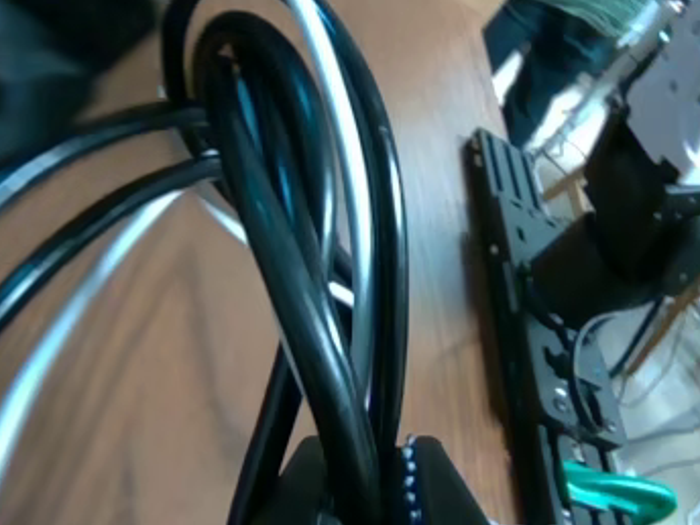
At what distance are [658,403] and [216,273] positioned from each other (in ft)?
7.622

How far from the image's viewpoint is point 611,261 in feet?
1.224

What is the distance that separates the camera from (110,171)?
342 mm

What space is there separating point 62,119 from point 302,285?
67 mm

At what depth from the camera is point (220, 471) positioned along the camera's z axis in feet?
0.894

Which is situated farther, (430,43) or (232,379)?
(430,43)

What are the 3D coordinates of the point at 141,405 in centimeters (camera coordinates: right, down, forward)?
(-8.4, 5.8, 27.1)

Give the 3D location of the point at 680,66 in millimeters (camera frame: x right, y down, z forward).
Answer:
(156, -92, 302)

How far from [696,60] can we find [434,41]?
1.553 feet

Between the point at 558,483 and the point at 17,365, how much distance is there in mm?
264

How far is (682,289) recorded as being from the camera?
36.9cm

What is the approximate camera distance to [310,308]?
0.265ft

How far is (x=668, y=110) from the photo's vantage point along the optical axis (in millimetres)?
314

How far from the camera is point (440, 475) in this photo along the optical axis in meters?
0.080

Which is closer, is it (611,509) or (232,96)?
(232,96)

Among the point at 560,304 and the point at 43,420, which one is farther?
the point at 560,304

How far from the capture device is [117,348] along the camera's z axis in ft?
0.924

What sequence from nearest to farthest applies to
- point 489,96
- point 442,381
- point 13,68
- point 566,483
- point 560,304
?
point 13,68 → point 566,483 → point 442,381 → point 560,304 → point 489,96

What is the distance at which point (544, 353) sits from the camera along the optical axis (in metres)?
0.408

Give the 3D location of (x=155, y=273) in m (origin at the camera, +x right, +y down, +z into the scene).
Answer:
(-0.092, 0.005, 0.317)

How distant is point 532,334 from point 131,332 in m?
0.238

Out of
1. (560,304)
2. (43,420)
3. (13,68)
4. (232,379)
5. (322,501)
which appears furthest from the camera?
(560,304)

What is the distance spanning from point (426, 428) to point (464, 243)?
0.180 m
